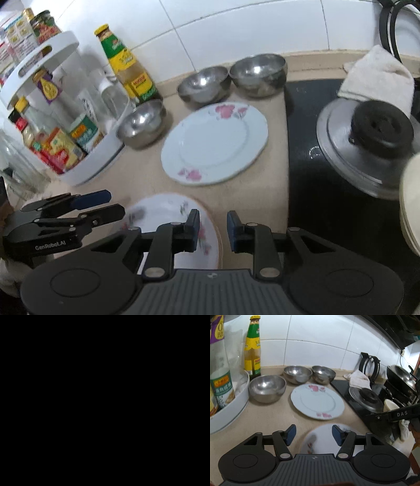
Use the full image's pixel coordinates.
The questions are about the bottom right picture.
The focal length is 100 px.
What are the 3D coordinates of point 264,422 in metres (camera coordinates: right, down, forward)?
(-0.124, 0.046, 0.219)

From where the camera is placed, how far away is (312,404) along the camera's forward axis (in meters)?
0.300

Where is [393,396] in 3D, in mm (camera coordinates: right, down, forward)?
(547, -49, 523)

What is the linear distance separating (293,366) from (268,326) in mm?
213

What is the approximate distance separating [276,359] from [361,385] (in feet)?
1.429

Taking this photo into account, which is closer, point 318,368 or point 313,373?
point 313,373

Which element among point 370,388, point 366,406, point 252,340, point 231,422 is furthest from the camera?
point 370,388

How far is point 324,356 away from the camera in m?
0.461

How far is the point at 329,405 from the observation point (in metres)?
0.313

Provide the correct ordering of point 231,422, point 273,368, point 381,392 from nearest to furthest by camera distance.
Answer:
point 231,422 < point 273,368 < point 381,392

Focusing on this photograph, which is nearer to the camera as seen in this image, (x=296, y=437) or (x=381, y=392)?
(x=296, y=437)

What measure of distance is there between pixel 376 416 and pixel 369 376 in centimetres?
61.4

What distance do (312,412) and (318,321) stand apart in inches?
15.53

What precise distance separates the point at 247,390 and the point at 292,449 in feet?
0.642

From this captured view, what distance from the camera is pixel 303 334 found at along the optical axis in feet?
1.141

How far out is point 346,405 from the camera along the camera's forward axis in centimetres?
34.4

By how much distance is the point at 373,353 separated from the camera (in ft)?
1.819

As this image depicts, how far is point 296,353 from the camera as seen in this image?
0.401 meters

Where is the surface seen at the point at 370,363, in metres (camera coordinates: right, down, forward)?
(0.416, -0.301, 0.599)

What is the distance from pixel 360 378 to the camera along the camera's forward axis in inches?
20.81

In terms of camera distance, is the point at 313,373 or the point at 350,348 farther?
the point at 350,348

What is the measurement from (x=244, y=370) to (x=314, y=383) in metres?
0.299

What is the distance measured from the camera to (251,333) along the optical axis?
0.209 meters
